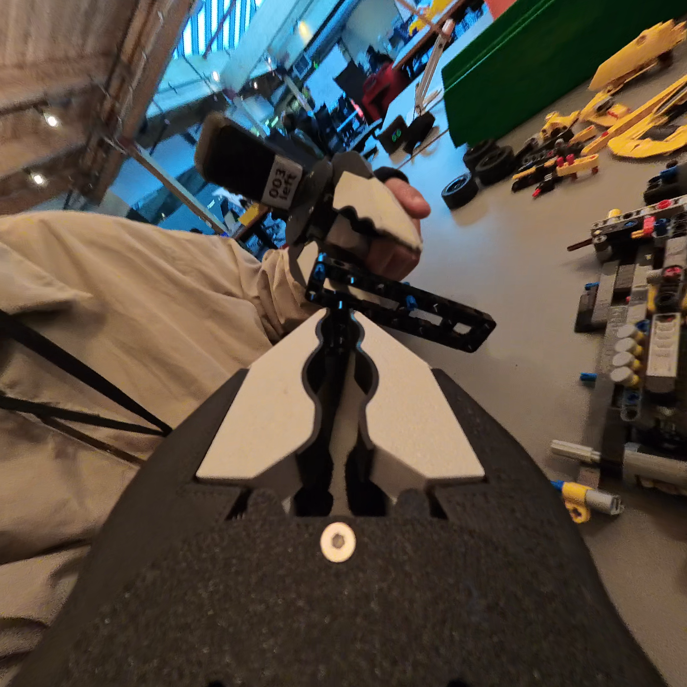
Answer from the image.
### How far is the green bin at (539, 66) from where the picture was taken, in centimetres?
36.7 centimetres

### Estimate the camera's range to pixel (399, 239). In centimetres, please.
15.1 centimetres

### Estimate how far from the lens pixel (66, 34) is. In centimetres, please.
334.9 centimetres

### Please verify whether the lens is less than 200 centimetres from pixel (94, 121).
No

### Tell me the distance between the camera and the grey table at (501, 260). In centimetres, please.
27.8 centimetres

### From the camera, how far is pixel (6, 99), in centimetres?
311.9 centimetres

### How far off is pixel (398, 384) from whoever took this picture, in centimetres?
8.9 centimetres

